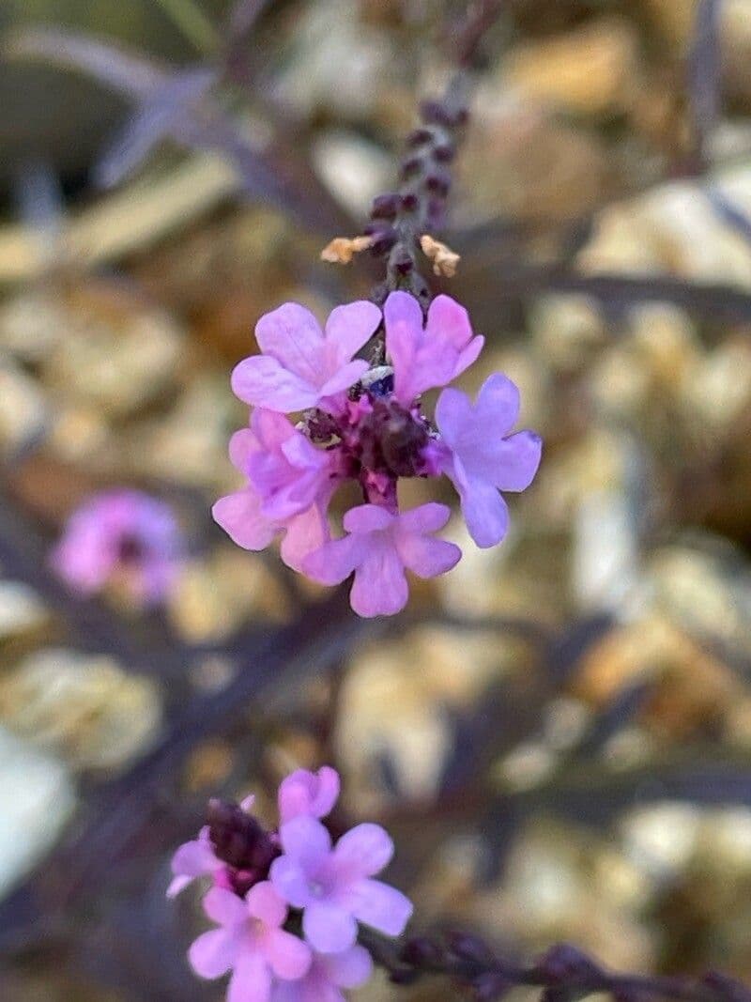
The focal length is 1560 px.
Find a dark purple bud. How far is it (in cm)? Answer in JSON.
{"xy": [239, 837], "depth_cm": 8.3}
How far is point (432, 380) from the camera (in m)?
0.072
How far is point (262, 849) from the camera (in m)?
0.084
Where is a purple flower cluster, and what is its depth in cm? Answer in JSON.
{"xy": [370, 445], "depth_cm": 7.6}
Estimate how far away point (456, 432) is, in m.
0.074
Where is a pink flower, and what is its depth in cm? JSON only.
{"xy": [485, 453], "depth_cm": 7.4}
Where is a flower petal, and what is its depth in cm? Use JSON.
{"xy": [271, 386], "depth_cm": 7.3}
